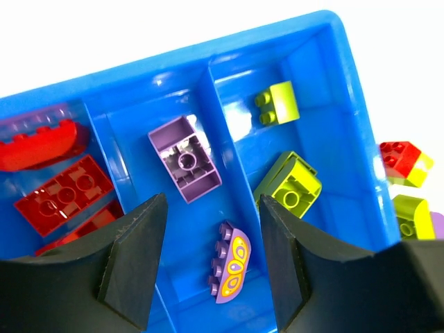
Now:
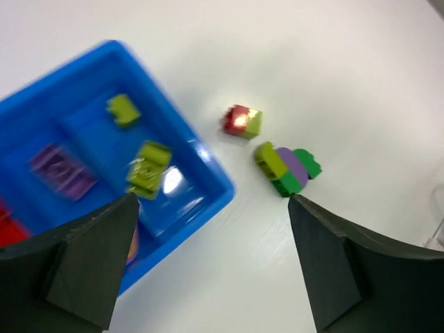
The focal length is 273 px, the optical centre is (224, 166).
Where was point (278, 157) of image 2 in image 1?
[430, 221]
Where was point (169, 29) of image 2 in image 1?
[355, 11]
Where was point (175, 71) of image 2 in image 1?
hidden
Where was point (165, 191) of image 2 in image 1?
hidden
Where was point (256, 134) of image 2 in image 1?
[415, 186]
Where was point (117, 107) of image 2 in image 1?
[278, 98]
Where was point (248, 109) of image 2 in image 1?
[419, 153]
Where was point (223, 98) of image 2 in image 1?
[384, 122]
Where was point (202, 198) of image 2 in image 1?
hidden
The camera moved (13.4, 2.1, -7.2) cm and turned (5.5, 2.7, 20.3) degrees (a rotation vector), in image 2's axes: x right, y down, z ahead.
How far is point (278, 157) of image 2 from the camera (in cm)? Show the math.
Same point in image 1: (430, 221)
Lens distortion: small
Corrected for the turn = (430, 221) rotated by (-5.5, -2.7, -20.3) degrees = (423, 174)
Shift in x = 423 − 278 = 145 px
Pixels from centre = 423 − 224 = 199 px
Depth = (focal length × move right − pixels from centre × move ahead) / shift = (273 × 13.4 − 199 × (-7.2)) / 145 = (3658.2 − (-1432.8)) / 145 = 5091 / 145 = 35.1 cm
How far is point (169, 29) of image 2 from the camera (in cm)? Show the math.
Same point in image 1: (355, 11)
Lens distortion: small
Corrected for the turn = (355, 11) rotated by (-5.5, -2.7, -20.3) degrees = (281, 15)
Shift in x = 281 − 169 = 112 px
Pixels from centre = 281 − 224 = 57 px
Depth = (focal length × move right − pixels from centre × move ahead) / shift = (273 × 13.4 − 57 × (-7.2)) / 112 = (3658.2 − (-410.4)) / 112 = 4068.6 / 112 = 36.3 cm
